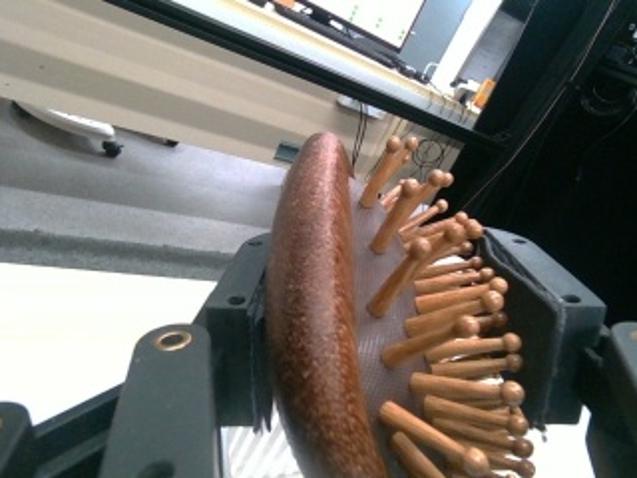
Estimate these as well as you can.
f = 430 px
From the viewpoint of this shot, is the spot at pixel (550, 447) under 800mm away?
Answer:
Yes
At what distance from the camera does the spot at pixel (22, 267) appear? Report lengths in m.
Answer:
~0.301m
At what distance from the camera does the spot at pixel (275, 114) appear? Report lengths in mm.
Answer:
~1325mm
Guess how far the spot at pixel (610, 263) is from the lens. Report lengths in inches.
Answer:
~47.3in
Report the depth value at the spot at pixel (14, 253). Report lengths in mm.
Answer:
~1123mm
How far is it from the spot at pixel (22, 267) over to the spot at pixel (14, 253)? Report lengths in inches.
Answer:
~39.3in
